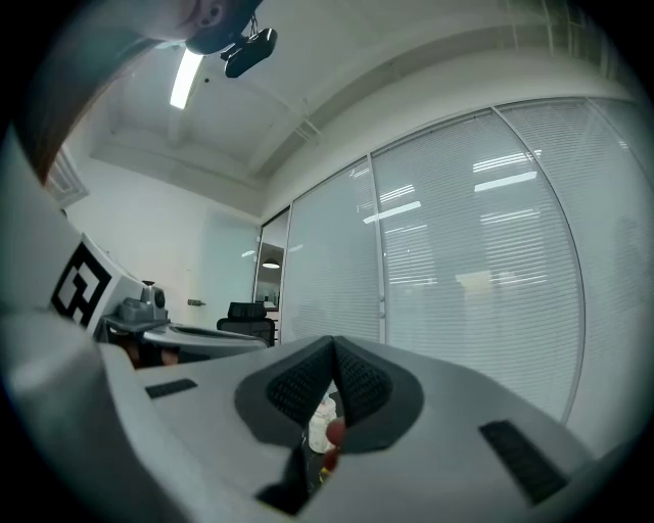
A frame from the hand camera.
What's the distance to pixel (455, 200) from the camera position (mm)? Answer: 671 mm
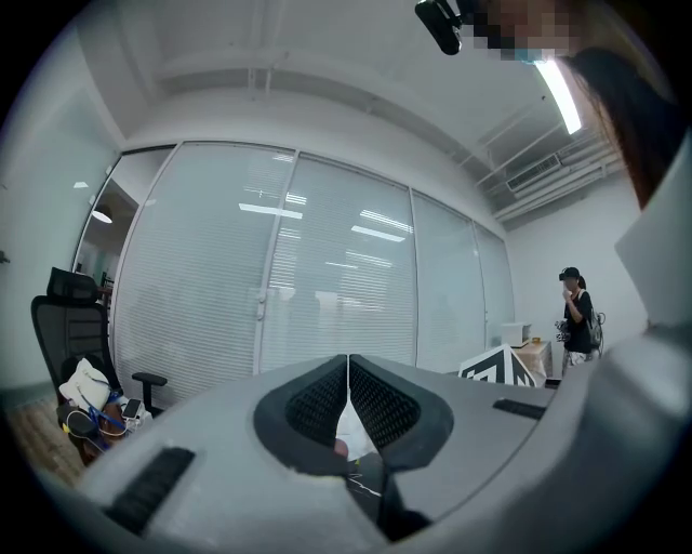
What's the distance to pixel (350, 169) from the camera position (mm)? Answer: 1233 mm
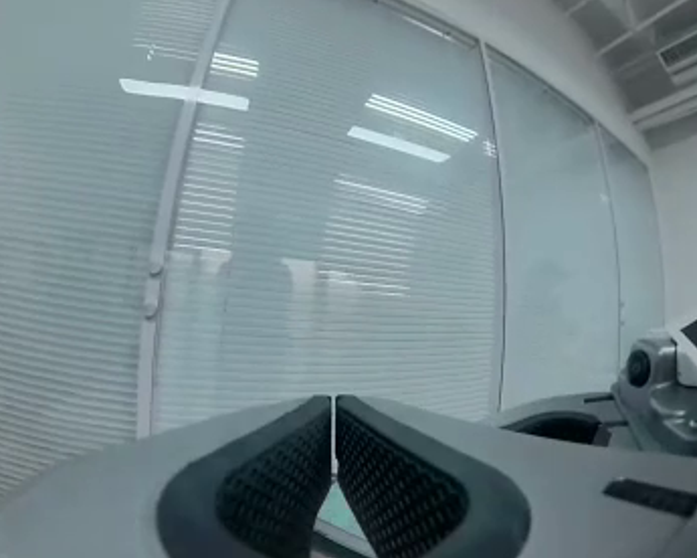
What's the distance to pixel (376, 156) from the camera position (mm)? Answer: 854 mm
